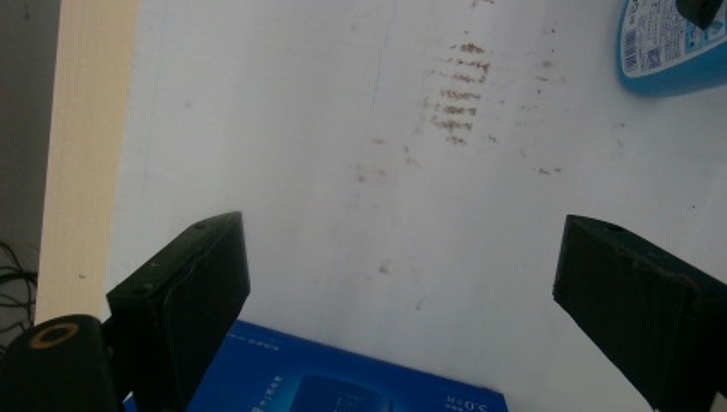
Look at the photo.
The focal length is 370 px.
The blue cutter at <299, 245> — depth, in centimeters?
Not found

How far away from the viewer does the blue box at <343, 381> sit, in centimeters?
27.7 centimeters

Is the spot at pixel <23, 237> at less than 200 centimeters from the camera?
Yes

